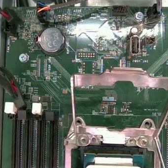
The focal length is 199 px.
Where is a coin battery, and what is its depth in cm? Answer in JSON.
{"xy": [51, 39], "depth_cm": 15.9}
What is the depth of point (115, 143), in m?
0.152
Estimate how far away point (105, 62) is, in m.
0.162
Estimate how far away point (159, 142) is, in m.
0.155
